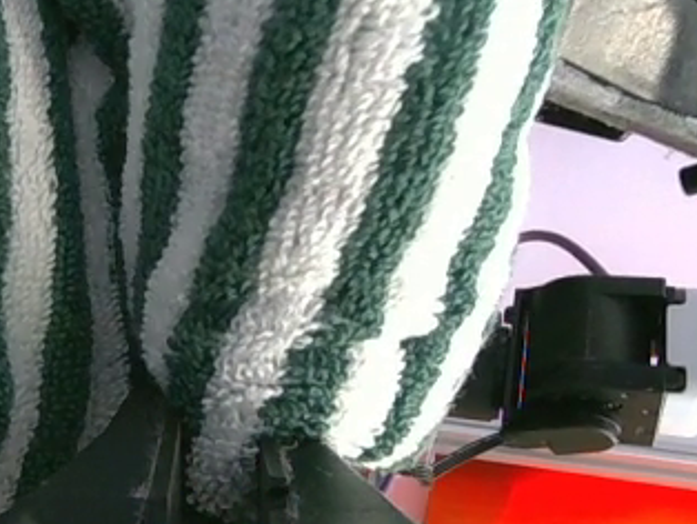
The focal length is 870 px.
Pixel [354, 194] is how far from the camera, in metres?
Approx. 0.105 m.
Give the depth of pixel [584, 489] relative to the camera. Answer in metres.
Approx. 0.791 m.
How far is pixel [662, 16] from me, looking through this camera, in metres?
Approx. 0.153 m.
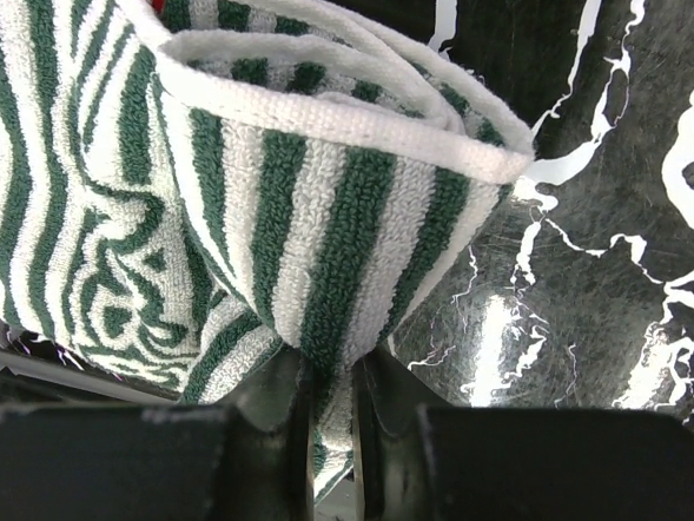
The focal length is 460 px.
Pixel [60, 272] is how far from the camera, in metres?
Approx. 0.192 m.
Give the depth of pixel [321, 121] relative to the camera. Answer in metres.
Approx. 0.080 m.
How far is pixel [457, 371] from me, looking through this camera, in metres?
Approx. 0.205 m.
